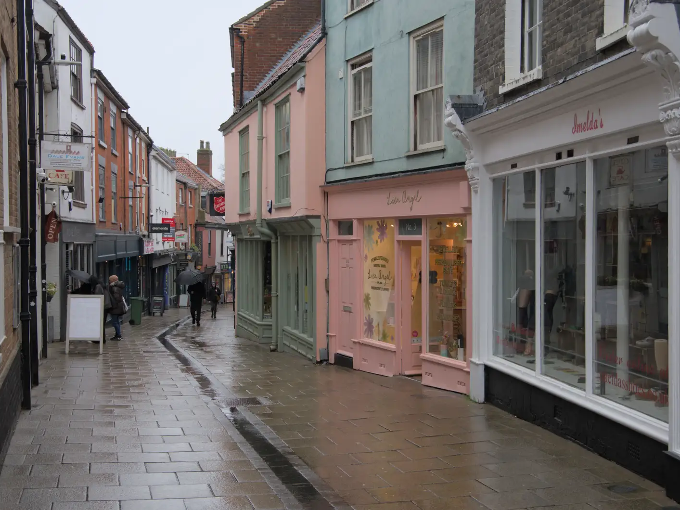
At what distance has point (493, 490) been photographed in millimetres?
6492

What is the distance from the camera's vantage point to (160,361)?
15628mm

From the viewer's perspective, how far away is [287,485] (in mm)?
6771

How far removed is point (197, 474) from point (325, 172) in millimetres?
8985

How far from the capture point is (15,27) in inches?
401

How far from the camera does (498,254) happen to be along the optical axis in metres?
10.1

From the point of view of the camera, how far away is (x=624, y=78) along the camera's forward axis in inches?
267

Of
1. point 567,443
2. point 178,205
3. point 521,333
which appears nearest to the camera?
point 567,443

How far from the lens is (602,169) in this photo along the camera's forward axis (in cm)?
768

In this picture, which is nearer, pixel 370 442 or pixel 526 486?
pixel 526 486

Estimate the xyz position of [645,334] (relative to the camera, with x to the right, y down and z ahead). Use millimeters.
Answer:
(2888, 754, 7062)

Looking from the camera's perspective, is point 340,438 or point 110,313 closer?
point 340,438

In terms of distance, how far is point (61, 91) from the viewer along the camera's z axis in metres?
20.3

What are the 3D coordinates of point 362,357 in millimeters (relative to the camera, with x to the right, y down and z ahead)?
(418, 1900, 13811)

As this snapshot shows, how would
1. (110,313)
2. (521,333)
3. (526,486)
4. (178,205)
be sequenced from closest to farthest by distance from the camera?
(526,486) → (521,333) → (110,313) → (178,205)

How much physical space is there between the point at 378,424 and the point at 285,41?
49.3 feet

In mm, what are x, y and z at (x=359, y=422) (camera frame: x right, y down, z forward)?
(242, 2107, 9382)

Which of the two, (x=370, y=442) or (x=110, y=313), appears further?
(x=110, y=313)

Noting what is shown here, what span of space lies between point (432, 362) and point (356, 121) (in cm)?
506

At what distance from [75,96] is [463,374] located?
1644 centimetres

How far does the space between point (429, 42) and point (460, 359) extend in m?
5.07

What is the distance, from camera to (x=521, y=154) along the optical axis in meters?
9.10

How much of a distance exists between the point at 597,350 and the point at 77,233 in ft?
55.6
